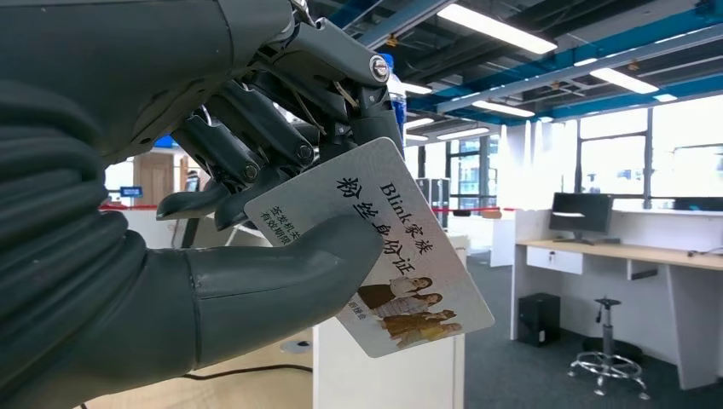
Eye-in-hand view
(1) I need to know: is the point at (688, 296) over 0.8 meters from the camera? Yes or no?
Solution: yes
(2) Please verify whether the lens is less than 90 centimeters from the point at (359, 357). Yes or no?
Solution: yes
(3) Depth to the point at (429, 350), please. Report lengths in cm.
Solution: 44.0 centimeters
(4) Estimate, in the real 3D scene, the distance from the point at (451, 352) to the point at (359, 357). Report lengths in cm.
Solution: 13.0 centimeters
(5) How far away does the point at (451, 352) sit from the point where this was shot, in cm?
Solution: 45.6 centimeters
